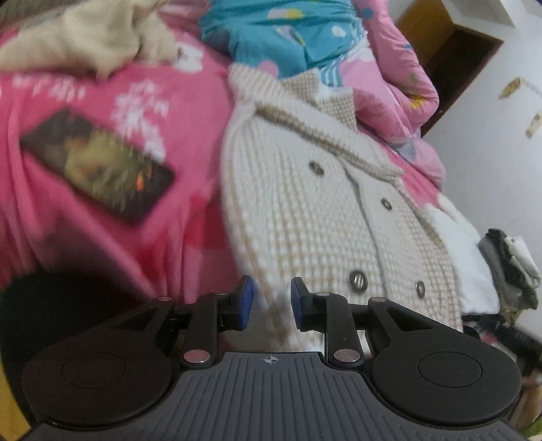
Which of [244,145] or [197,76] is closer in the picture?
[244,145]

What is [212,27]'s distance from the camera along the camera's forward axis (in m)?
0.533

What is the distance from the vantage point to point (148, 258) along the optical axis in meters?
0.179

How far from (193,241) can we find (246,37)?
52.6 centimetres

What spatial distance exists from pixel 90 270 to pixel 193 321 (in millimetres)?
137

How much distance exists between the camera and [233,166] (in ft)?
0.769

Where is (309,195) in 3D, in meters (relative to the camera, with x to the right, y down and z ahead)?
(0.046, -0.035, 0.309)

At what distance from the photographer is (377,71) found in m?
0.737

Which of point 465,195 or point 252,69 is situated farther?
point 465,195

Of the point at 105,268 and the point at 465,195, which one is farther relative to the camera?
the point at 465,195

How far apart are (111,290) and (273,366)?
0.166 meters

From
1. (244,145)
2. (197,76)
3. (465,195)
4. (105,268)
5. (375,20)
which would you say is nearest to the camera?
(105,268)

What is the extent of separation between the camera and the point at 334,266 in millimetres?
256

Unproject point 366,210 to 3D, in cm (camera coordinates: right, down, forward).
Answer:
(14.4, -2.2, 36.7)

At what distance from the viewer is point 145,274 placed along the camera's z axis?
0.588 feet

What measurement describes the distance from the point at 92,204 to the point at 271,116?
31.5 cm

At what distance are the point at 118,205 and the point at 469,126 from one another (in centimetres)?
231.4

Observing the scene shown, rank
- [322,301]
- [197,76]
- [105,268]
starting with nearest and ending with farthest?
[322,301] → [105,268] → [197,76]

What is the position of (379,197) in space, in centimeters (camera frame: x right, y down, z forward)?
(20.2, -5.1, 44.5)

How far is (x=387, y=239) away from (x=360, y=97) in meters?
0.498

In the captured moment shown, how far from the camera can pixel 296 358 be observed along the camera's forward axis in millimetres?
63

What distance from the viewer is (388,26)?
26.12 inches

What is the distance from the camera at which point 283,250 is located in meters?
0.236
